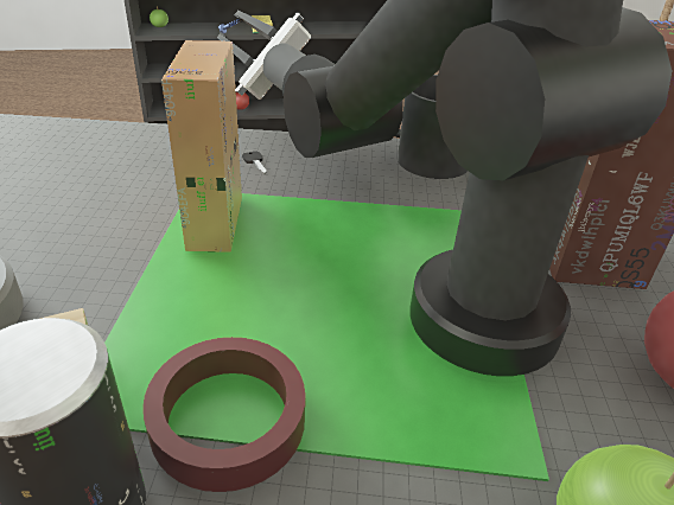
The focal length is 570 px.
Input: Estimate how far from the lens the box seen at <655, 166> is. Round it. Don't use digits.
Output: forty-three centimetres
Input: Estimate how far from the lens the can seen at <49, 427> is. Round it. Don't use digits.
Output: twenty-two centimetres
Input: Estimate how far from the lens the surface at <255, 238> is. Round it. Don't use digits.
Output: fifty-two centimetres
Input: Estimate how far from the lens the surface at <224, 89> is. Round it. Don't use digits.
Output: forty-five centimetres
Input: Estimate how far from the lens the surface at <109, 492> is. Round it. Don't use digits.
Output: twenty-seven centimetres
Input: Estimate how far from the lens the surface at <477, 327> is. Round it. Don't use digits.
Output: thirty-nine centimetres
Input: Find the depth of the surface at <337, 80>. Round it. Don't use digits.
Output: fifty centimetres
